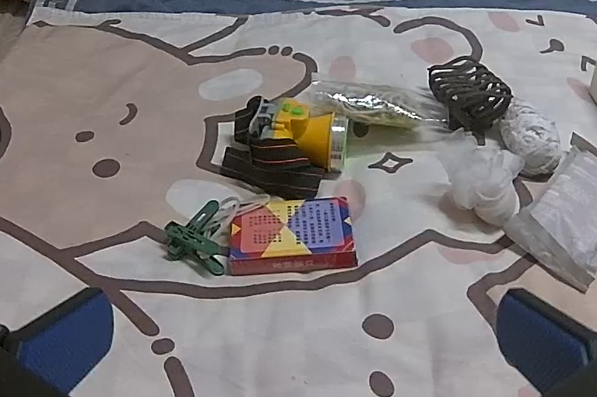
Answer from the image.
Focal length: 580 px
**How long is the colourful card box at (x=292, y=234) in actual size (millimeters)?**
~92 millimeters

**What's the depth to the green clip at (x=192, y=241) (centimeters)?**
~40.6 centimeters

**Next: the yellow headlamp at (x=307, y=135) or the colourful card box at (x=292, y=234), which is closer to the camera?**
The colourful card box

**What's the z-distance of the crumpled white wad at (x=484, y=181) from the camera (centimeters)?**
~41.0 centimeters

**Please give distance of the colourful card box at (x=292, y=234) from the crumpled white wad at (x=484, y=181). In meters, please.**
~0.145 meters

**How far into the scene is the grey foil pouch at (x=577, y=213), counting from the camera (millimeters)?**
~410 millimeters

